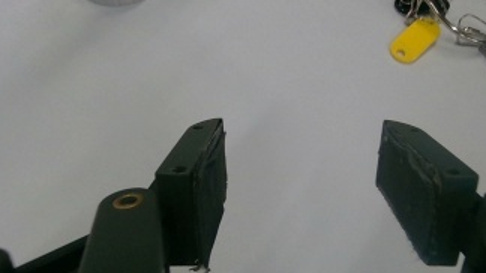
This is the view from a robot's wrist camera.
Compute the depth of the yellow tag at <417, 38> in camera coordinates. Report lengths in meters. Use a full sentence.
The camera sees the yellow tag at <417, 38> at a depth of 0.25 meters.

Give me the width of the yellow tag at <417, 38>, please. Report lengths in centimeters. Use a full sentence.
To grasp the yellow tag at <417, 38>, the gripper must open about 2 centimeters.

